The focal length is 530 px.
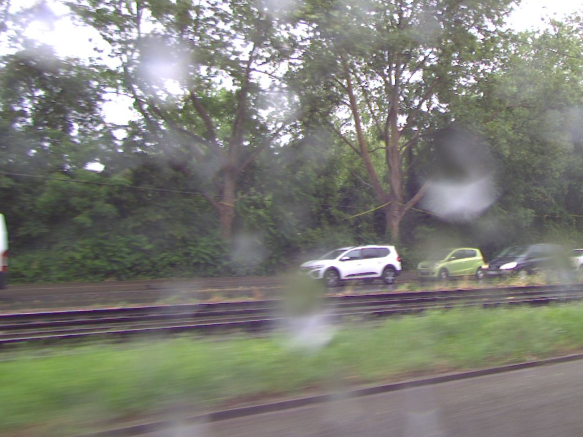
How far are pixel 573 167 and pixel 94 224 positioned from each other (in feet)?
108

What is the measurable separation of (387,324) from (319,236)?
21106 millimetres

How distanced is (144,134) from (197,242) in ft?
16.4

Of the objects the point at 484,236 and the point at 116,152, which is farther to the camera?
the point at 484,236

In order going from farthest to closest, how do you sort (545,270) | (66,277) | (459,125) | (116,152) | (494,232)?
(494,232), (459,125), (116,152), (66,277), (545,270)

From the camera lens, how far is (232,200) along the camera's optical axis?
27.2 meters

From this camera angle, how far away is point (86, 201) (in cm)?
2283

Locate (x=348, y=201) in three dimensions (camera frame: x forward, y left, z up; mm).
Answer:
(32136, -3521, 1021)

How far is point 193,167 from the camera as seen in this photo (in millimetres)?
25956

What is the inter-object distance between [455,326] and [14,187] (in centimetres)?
1987

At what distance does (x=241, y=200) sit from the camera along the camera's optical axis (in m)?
24.8

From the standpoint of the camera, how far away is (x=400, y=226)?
1330 inches

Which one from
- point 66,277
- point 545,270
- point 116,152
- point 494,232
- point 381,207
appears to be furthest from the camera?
point 494,232

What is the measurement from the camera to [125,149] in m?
24.8

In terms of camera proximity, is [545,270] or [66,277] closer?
[545,270]

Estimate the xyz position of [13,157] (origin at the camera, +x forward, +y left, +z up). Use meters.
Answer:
(23.68, 11.32, 2.40)

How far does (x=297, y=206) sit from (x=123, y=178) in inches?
364

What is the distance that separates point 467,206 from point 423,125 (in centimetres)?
544

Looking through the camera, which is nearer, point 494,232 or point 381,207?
point 381,207

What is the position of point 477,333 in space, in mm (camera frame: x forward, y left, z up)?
(6238, -2299, -1365)

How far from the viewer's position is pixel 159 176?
2462cm

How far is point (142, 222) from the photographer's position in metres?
24.0

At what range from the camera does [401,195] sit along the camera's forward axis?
3669 cm
